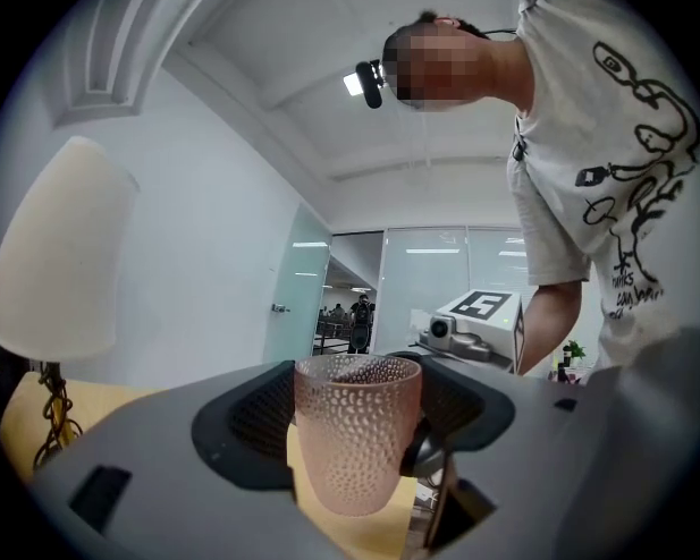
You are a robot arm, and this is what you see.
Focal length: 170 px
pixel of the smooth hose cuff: No smooth hose cuff in this image
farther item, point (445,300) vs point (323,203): Point (323,203)
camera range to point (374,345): 204 centimetres
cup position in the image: (356,426)
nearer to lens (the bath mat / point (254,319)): Can't see any bath mat
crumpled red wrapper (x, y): Crumpled red wrapper not found
